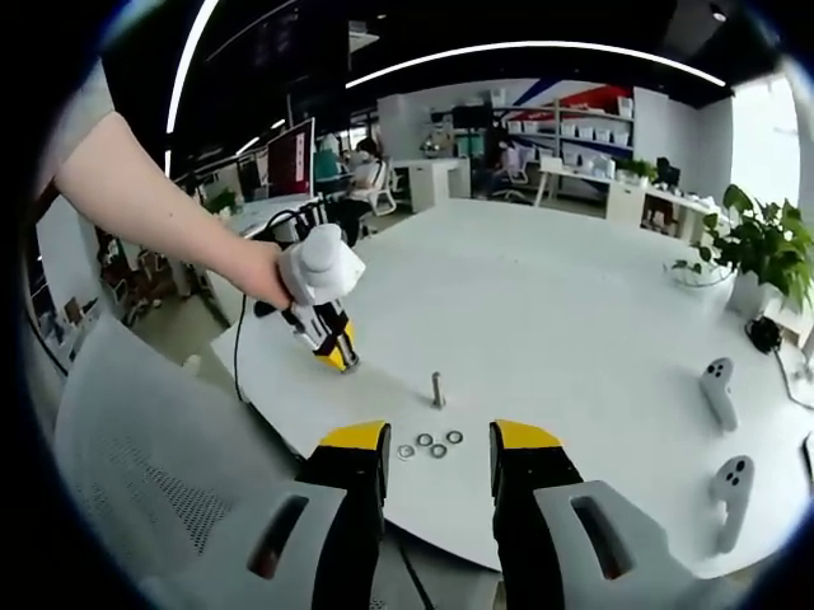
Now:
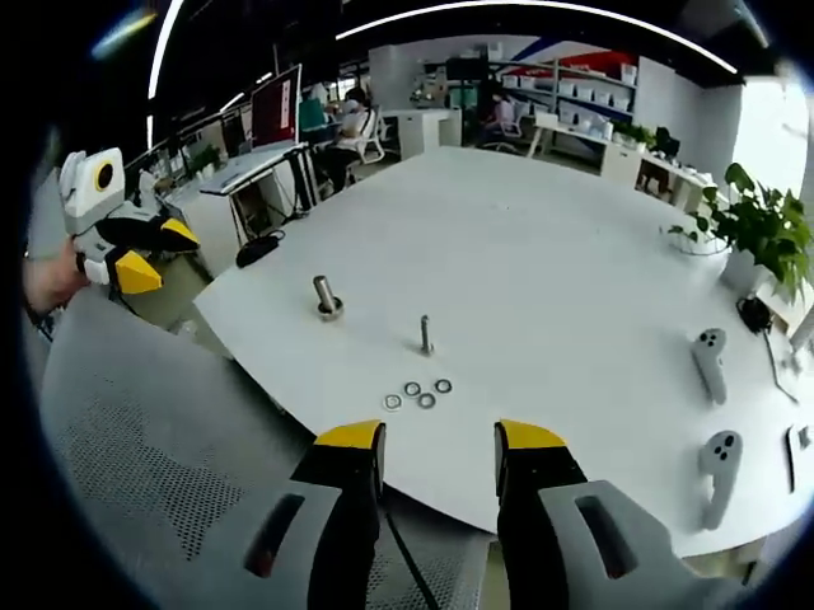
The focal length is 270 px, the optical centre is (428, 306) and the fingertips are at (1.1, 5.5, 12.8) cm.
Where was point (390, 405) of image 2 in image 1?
[404, 454]
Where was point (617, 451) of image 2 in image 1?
[630, 484]
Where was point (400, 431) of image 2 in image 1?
[411, 478]
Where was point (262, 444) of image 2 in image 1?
[276, 480]
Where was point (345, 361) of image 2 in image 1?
[360, 412]
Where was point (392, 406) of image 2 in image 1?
[405, 455]
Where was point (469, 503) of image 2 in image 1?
[479, 545]
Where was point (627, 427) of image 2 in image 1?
[636, 464]
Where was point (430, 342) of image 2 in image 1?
[442, 396]
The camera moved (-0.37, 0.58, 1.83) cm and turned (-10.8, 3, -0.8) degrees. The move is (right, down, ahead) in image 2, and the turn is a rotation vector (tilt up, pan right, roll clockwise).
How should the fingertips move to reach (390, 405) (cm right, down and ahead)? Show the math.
Same point in image 1: (404, 454)
Lens distortion: too large to triangulate
Estimated depth: about 27.2 cm
Right of the camera: about -4.1 cm
Down from the camera: about 10.6 cm
Offset = (right, down, depth) - fingertips = (-4.1, 10.6, 27.2) - (1.1, 5.5, 12.8) = (-5.2, 5.1, 14.4) cm
Would the fingertips close on that exact spot? no
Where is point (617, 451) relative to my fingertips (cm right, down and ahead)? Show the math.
Same point in image 1: (630, 484)
Lens distortion: too large to triangulate
Estimated depth: about 20.6 cm
Right of the camera: about 20.4 cm
Down from the camera: about 15.8 cm
Offset = (right, down, depth) - fingertips = (20.4, 15.8, 20.6) - (1.1, 5.5, 12.8) = (19.3, 10.3, 7.8) cm
Would the fingertips close on that exact spot? no
